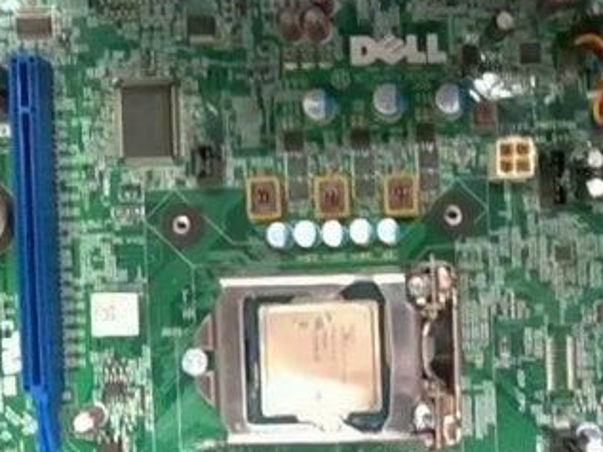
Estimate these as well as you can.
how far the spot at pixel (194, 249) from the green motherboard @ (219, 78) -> About 4.8 cm.
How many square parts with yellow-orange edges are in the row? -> Three
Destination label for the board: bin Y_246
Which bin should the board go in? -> Y_246
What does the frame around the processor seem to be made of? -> It seems to be made of shiny metal.
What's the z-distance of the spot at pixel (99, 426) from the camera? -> That's 21.3 cm.
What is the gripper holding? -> No gripper is visible, and nothing is seen being held.
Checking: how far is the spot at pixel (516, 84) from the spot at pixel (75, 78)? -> Around 12.3 cm, point to point.
